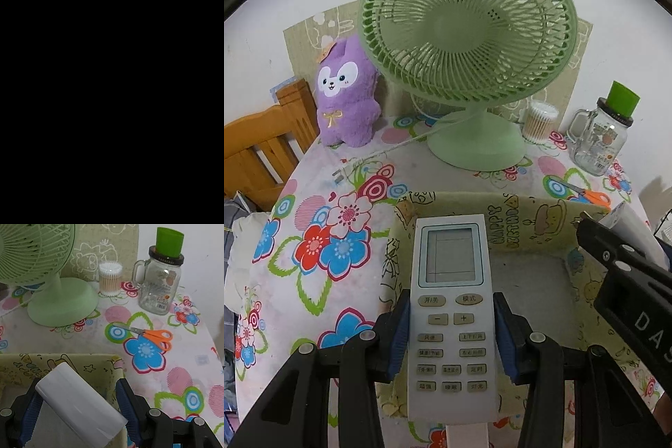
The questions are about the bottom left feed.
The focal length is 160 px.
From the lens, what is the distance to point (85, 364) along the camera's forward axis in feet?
0.558

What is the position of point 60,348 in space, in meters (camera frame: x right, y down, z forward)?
(-0.095, 0.024, 0.283)

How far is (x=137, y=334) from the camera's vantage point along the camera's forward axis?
31.6 cm

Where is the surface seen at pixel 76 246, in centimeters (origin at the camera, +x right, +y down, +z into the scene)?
(-8.2, -23.4, 35.4)

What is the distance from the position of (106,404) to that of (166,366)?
218 millimetres

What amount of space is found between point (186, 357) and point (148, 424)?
251 millimetres

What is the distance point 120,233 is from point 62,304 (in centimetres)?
23.3

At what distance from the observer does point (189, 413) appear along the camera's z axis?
0.219 metres

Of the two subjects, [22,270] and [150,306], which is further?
[150,306]

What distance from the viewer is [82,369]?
0.175 meters

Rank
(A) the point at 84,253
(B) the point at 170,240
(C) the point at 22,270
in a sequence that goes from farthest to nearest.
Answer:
(A) the point at 84,253, (B) the point at 170,240, (C) the point at 22,270

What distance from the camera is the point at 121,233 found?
337 millimetres

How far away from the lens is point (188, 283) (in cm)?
45.8

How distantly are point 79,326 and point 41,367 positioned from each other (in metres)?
0.161

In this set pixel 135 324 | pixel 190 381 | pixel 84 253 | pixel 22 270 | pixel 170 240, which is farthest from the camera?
pixel 84 253

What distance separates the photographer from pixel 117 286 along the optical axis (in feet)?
1.225

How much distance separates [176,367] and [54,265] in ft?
0.871

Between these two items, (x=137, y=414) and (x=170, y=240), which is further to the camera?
(x=170, y=240)

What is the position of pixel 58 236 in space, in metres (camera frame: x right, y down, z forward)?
(-0.057, -0.120, 0.152)

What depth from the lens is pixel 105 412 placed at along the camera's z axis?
0.080m

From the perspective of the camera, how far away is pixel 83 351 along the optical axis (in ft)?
0.930

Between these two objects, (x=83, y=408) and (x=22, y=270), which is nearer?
(x=83, y=408)
